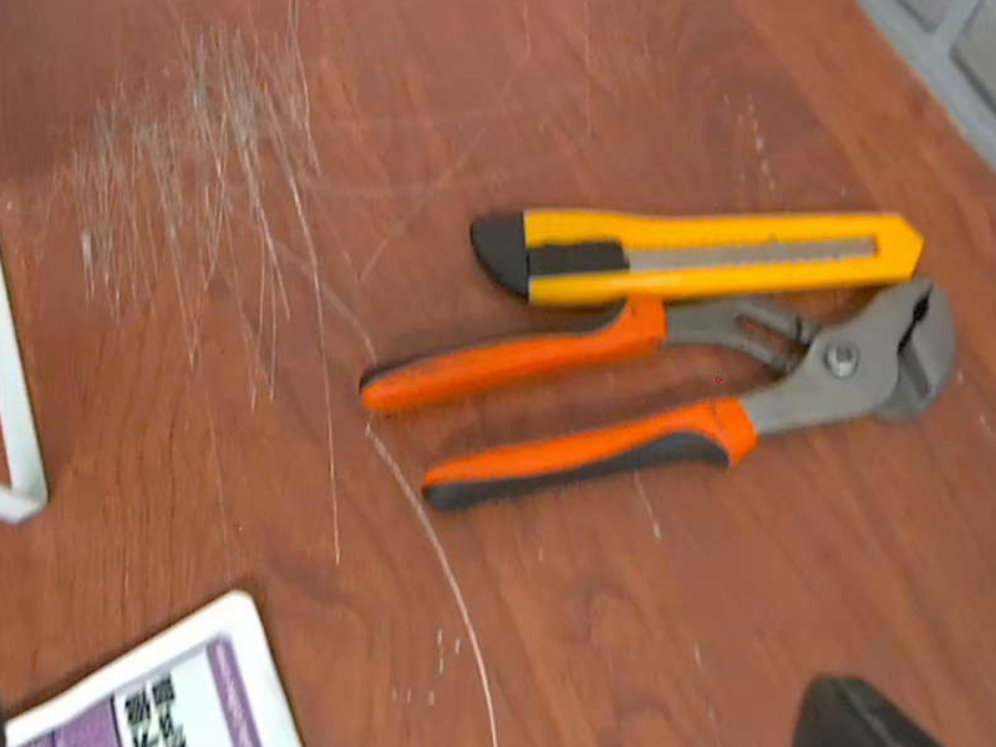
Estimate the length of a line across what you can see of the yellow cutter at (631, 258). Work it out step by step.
Physical size ~ 16.3 cm
Opposite edges: (477, 258), (918, 258)
Size in the image = 918 - 477 = 441 px
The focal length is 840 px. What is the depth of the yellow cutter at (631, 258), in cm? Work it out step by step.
Distance from the camera = focal length * physical size / size in the image = 840 * 16.3 / 441 = 31.0 cm
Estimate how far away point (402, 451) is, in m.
0.302
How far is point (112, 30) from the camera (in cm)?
41.9
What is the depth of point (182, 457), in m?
0.311
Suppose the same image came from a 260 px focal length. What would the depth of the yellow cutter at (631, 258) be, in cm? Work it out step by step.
Distance from the camera = focal length * physical size / size in the image = 260 * 16.3 / 441 = 9.6 cm
